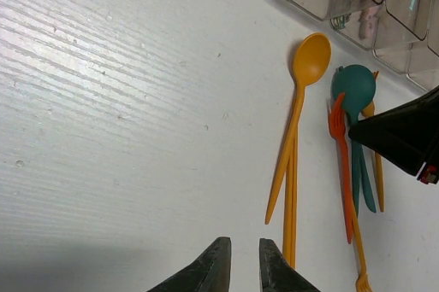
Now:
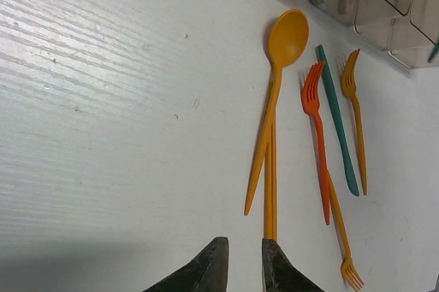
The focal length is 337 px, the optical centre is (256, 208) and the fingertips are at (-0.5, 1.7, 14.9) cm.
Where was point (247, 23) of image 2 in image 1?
[274, 44]
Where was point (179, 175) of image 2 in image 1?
[206, 182]
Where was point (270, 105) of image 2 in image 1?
[293, 120]
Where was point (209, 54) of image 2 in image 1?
[238, 71]
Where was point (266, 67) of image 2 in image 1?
[290, 85]
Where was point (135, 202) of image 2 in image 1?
[164, 205]
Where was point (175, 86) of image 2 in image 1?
[206, 99]
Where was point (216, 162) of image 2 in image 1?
[241, 171]
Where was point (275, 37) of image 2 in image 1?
[299, 58]
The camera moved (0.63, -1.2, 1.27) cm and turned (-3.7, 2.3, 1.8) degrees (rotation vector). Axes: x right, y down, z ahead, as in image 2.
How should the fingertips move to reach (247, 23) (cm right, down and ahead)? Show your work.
Match in image 1: (274, 44)
Lens distortion: small
Without the rotation = (274, 44) rotated by (3.7, -2.3, -1.8) degrees = (255, 16)
Parallax in x = 255 − 247 = 8 px, too small to triangulate
Depth ≈ 26.4 cm
Right of the camera = (x − centre x) × depth ÷ focal length = (247 − 256) × 26.4 ÷ 337 = -0.7 cm
Down from the camera = (y − centre y) × depth ÷ focal length = (23 − 208) × 26.4 ÷ 337 = -14.5 cm
Offset = (right, down, depth) − fingertips = (-0.7, -14.5, 26.4) − (-0.5, 1.7, 14.9) = (-0.2, -16.2, 11.5) cm
Would the fingertips close on that exact spot? no
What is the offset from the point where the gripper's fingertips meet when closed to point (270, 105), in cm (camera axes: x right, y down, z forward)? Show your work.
Match in image 1: (293, 120)
Lens distortion: small
Without the rotation = (293, 120) rotated by (3.7, -2.3, -1.8) degrees = (277, 96)
Parallax in y = 96 − 105 = -9 px, too small to triangulate
Depth ≈ 28.9 cm
Right of the camera = (x − centre x) × depth ÷ focal length = (270 − 256) × 28.9 ÷ 337 = 1.2 cm
Down from the camera = (y − centre y) × depth ÷ focal length = (105 − 208) × 28.9 ÷ 337 = -8.8 cm
Offset = (right, down, depth) − fingertips = (1.2, -8.8, 28.9) − (-0.5, 1.7, 14.9) = (1.7, -10.5, 14.0) cm
Would the fingertips close on that exact spot? no
